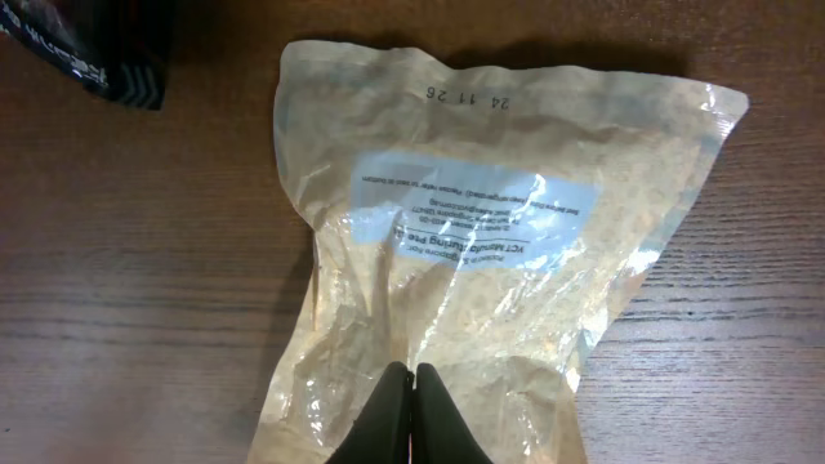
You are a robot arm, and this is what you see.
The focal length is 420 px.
Which sideways direction is away from the pale blue label at [476, 222] for the gripper, left or right?
left

To be placed on the date stamp at [471, 96], does the pale blue label at [476, 222] have to go down or up in the frame?
up

Name the horizontal direction in the image that the beige crinkled plastic pouch at [517, 348] should be moved to align with the gripper.
left

What vertical direction in the picture is the beige crinkled plastic pouch at [517, 348] from the pale blue label at [476, 222], up or down?
down

Which horizontal side of the date stamp at [471, 96] does the robot's hand occupy in the photo?
left

Is 4 cm forward too short, in the sense that the gripper's fingertips would stop short of the date stamp at [471, 96]?
yep

